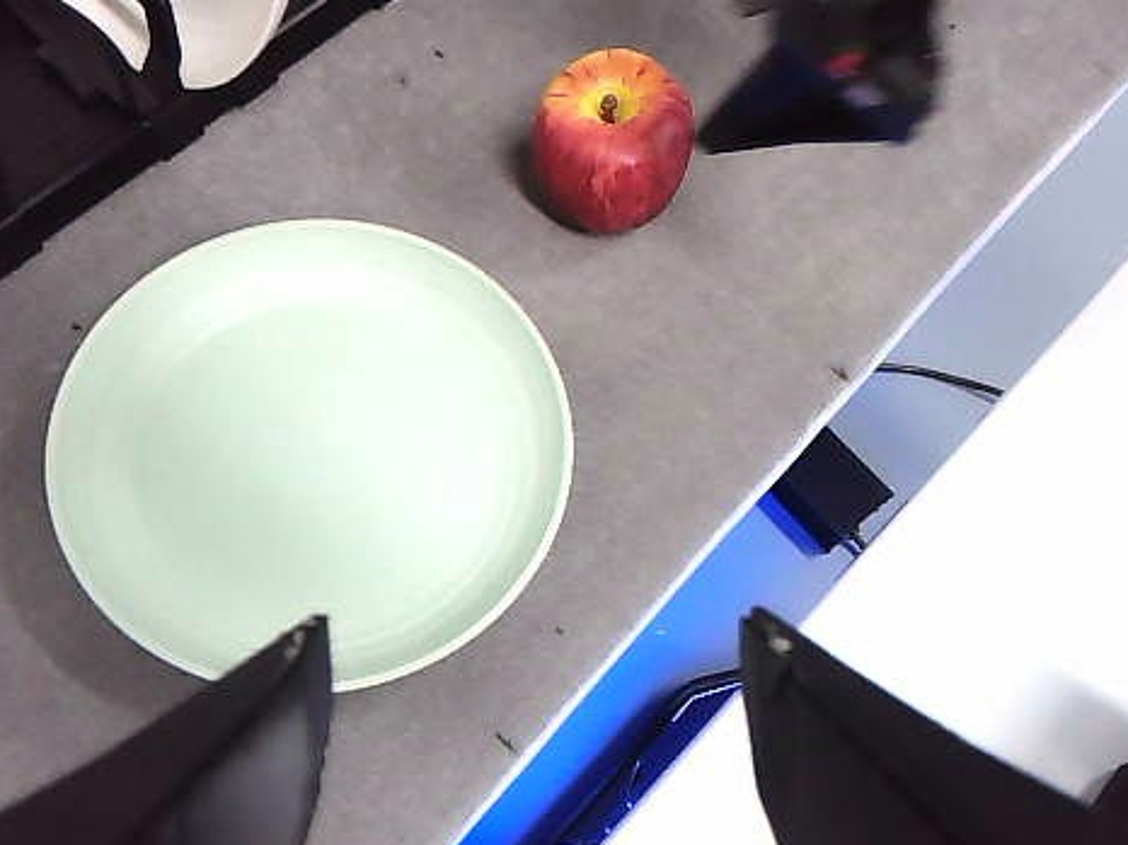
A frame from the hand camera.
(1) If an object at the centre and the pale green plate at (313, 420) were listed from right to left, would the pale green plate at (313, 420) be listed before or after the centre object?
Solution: after
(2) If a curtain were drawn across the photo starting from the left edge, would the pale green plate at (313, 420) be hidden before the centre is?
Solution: yes
